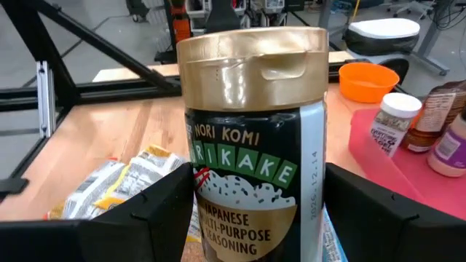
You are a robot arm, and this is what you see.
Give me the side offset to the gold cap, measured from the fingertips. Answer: Maybe 0.2 in to the left.
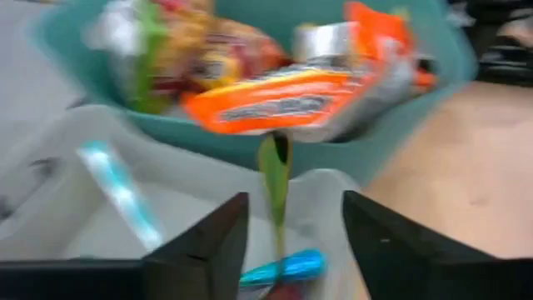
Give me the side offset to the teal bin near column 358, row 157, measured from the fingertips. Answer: Maybe 1.9 in to the right.
